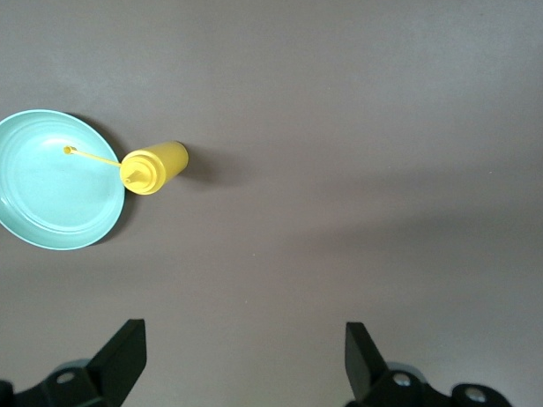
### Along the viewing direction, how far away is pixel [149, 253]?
526 mm

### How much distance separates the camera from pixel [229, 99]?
474 mm

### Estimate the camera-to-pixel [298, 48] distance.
460 mm

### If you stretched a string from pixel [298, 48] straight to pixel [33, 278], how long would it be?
530 mm

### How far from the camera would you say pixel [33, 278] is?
531 mm

